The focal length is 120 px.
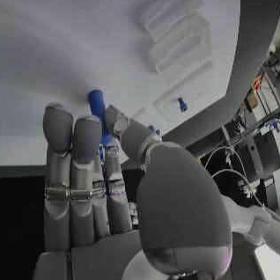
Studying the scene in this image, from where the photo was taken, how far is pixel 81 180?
0.238ft

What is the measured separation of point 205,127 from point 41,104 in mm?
547

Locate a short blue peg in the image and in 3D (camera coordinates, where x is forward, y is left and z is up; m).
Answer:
(95, 99), at (0.125, 0.049, 0.038)

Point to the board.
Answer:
(29,68)

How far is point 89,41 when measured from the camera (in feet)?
0.286

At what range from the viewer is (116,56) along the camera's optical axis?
0.365 feet

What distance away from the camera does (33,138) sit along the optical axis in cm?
13.3

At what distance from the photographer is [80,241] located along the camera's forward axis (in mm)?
65

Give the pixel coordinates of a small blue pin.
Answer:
(181, 105)

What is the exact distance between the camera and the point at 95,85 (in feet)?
0.421

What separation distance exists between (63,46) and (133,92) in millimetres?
102

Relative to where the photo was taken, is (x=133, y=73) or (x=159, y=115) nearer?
(x=133, y=73)

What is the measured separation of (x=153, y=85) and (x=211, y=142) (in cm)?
128.7

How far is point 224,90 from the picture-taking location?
0.813ft

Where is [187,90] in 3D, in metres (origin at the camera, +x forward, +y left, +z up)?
(0.194, -0.082, 0.069)

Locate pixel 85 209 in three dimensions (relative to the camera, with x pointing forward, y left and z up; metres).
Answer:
(0.071, 0.038, -0.038)

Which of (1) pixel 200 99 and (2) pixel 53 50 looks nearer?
(2) pixel 53 50

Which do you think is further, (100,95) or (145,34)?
(100,95)

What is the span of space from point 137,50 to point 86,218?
5.23 inches

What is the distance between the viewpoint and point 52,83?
0.317 feet
